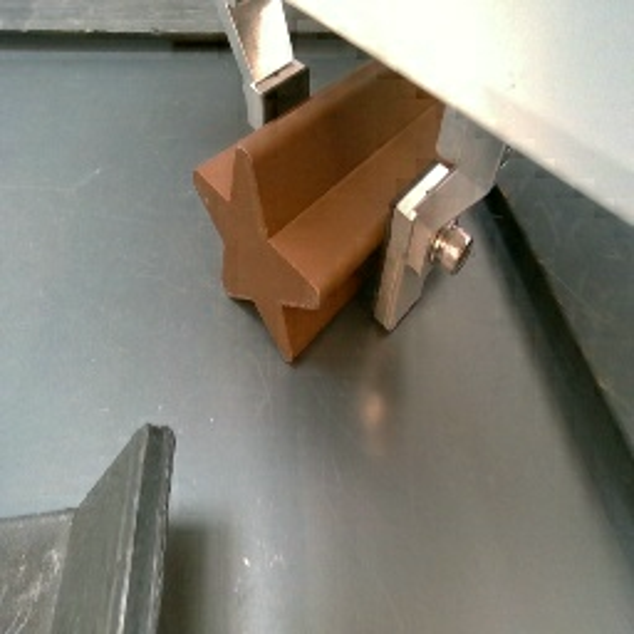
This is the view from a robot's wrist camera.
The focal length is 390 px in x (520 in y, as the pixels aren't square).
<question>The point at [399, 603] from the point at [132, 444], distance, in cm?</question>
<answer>7.0 cm.</answer>
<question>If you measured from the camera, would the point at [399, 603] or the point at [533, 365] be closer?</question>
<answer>The point at [399, 603].</answer>
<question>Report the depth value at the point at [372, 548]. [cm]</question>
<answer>10.2 cm.</answer>
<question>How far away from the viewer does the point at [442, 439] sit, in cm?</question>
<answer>11.8 cm.</answer>
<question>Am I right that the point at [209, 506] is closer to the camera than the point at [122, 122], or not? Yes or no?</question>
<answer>Yes.</answer>
